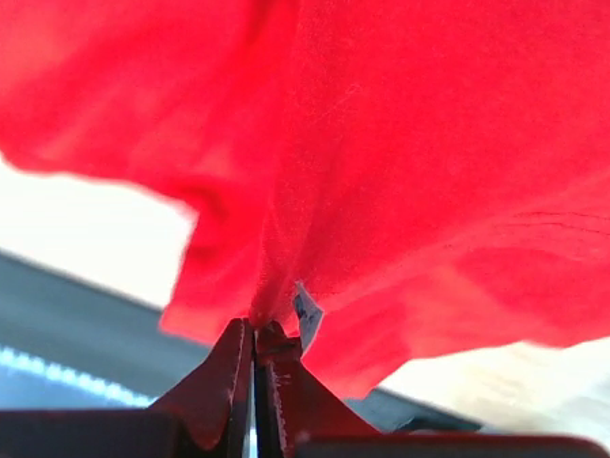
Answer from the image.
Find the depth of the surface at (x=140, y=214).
~24.2 cm
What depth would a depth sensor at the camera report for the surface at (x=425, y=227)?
~20.0 cm
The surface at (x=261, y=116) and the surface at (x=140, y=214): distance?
~8.3 cm
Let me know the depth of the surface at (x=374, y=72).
~17.6 cm
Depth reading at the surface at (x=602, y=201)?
~20.7 cm
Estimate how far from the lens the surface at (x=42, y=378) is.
~38.1 cm
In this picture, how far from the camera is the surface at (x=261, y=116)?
~19.5 cm
